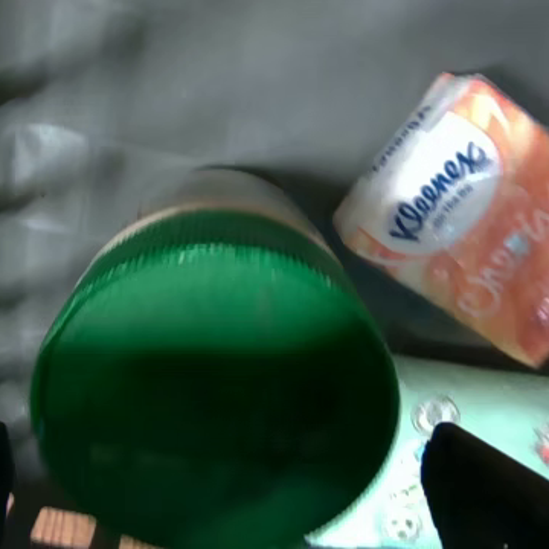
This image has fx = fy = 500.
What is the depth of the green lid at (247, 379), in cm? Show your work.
Real size ~ 6.0 cm
Edge pixels: (34, 379), (395, 379)
Size in pixels = 395 - 34 = 361 px
Distance = focal length * real size / size in pixels = 500 * 6.0 / 361 = 8.3 cm
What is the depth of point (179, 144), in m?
0.152
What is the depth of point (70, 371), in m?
0.082
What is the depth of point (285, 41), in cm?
14.2
